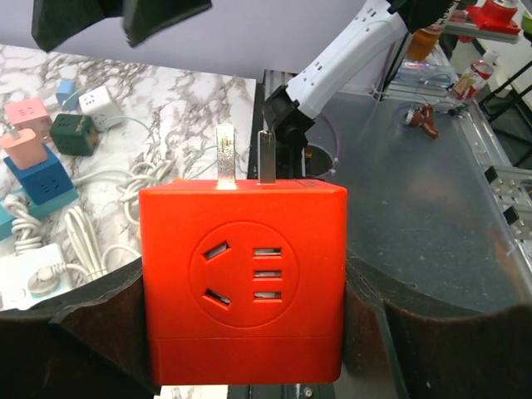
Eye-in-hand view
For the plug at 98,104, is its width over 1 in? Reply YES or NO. YES
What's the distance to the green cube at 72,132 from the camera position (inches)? 22.3 in.
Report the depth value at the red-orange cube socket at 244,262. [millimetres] Around 91 mm.
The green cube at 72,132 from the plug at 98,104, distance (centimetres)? roughly 7.9 cm
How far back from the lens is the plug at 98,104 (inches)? It's 23.9 in away.
